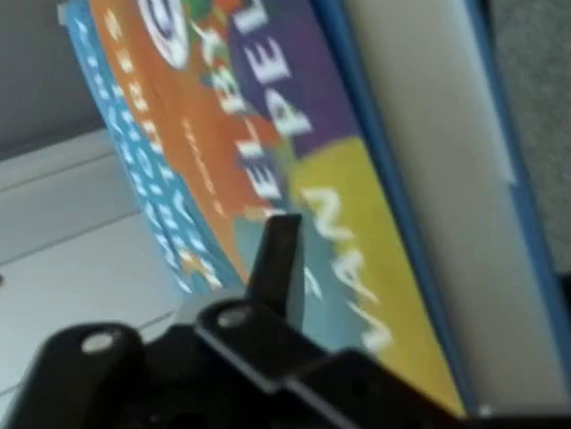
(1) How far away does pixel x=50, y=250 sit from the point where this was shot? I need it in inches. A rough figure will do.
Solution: The camera sees pixel x=50, y=250 at a depth of 101 in.
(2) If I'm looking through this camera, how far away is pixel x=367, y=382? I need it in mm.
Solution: From where the picture was taken, pixel x=367, y=382 is about 94 mm away.
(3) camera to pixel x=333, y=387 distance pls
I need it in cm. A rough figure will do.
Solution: Pixel x=333, y=387 is at a depth of 9 cm.
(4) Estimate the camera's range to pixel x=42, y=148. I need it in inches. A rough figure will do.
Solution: Pixel x=42, y=148 is at a depth of 113 in.
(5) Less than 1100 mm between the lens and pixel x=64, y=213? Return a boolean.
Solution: false
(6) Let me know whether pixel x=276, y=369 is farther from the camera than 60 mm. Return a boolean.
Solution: true
